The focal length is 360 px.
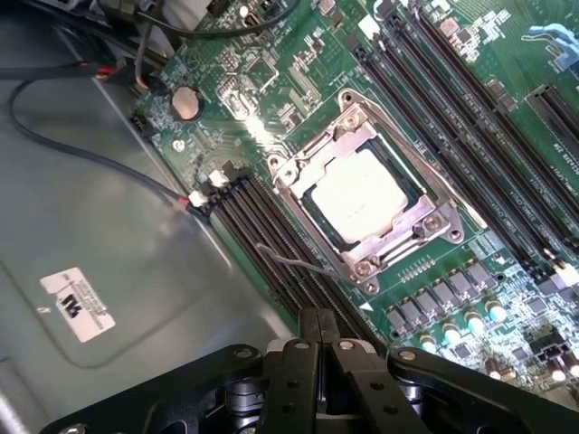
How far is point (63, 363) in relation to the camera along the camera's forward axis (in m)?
0.13

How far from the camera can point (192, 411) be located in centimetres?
8.7

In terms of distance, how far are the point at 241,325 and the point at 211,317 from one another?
0.02 metres

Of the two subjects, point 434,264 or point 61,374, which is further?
point 434,264

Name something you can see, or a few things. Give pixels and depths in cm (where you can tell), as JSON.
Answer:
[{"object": "cpu", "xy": [360, 194], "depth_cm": 19.5}, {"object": "green motherboard", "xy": [470, 298], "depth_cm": 19.3}, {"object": "thin wire lever", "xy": [294, 263]}]

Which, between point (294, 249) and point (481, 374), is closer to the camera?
point (481, 374)

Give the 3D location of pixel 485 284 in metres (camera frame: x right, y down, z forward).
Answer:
(0.105, 0.034, 0.188)

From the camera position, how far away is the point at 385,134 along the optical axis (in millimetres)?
189

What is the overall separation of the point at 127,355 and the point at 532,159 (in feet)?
0.67

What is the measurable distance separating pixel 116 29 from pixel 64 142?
10.7 centimetres

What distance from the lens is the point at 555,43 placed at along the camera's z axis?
16.0 cm

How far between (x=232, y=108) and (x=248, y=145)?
0.95 inches

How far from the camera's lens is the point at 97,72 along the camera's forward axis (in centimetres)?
19.9

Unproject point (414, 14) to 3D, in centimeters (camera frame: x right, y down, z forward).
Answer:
(6.1, -10.0, 17.0)

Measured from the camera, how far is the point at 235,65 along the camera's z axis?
214 millimetres

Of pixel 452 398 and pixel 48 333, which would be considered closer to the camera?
pixel 452 398

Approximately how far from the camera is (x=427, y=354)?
0.10 metres

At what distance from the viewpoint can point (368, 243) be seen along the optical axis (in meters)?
0.20
